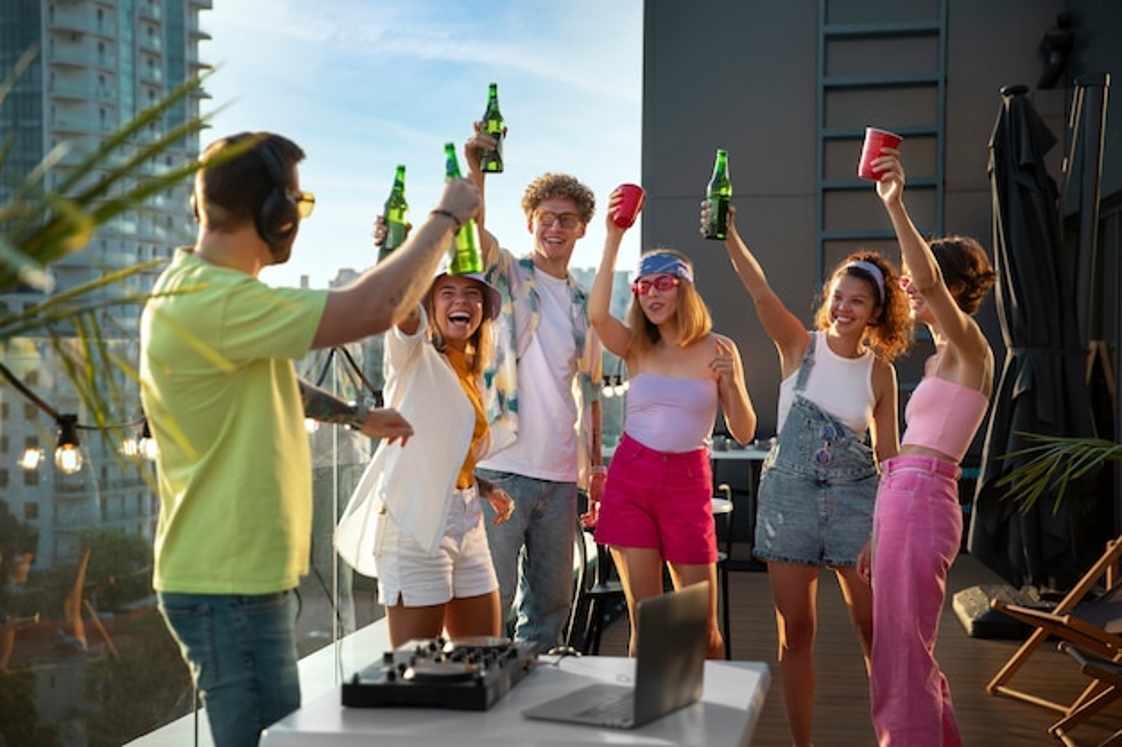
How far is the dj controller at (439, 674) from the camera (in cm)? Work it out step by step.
Opposite edges: (351, 675), (527, 674)
Real size ~ 25.8 cm
Size in pixels = sqrt((527 - 351)**2 + (675 - 674)**2) = 176 px
Focal length ~ 1310 px
Distance from the camera = focal length * real size / size in pixels = 1310 * 25.8 / 176 = 192.0 cm
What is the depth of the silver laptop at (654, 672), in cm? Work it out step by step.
Opposite edges: (559, 723), (707, 585)
Real size ~ 28.8 cm
Size in pixels = sqrt((707 - 559)**2 + (723 - 585)**2) = 202 px
Distance from the camera = focal length * real size / size in pixels = 1310 * 28.8 / 202 = 186.8 cm
